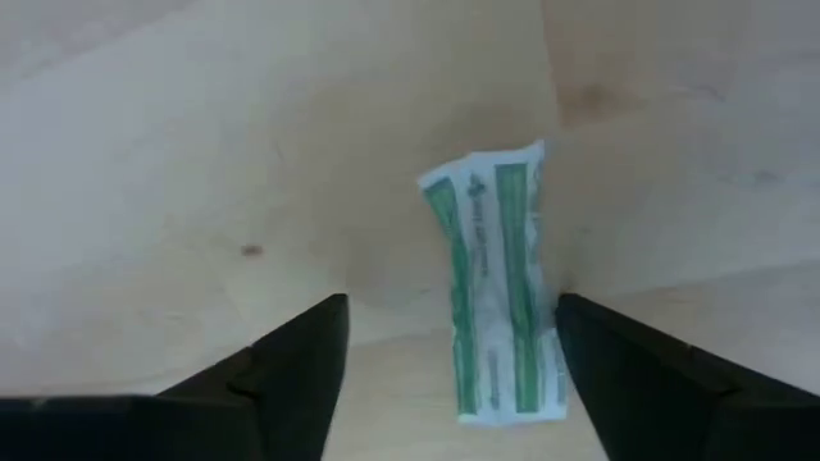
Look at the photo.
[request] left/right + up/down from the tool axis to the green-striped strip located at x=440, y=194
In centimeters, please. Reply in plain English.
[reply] The alignment correction needed for the green-striped strip located at x=440, y=194 in the gripper's frame is 0.4 centimetres left and 3.1 centimetres up.
